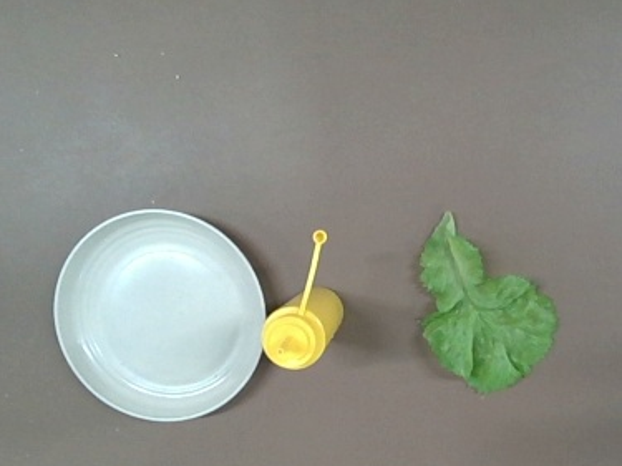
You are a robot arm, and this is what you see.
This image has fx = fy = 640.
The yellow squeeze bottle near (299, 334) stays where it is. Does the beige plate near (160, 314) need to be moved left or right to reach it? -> right
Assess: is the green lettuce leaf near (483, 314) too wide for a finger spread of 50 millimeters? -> Yes.
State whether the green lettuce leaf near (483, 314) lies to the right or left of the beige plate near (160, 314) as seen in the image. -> right
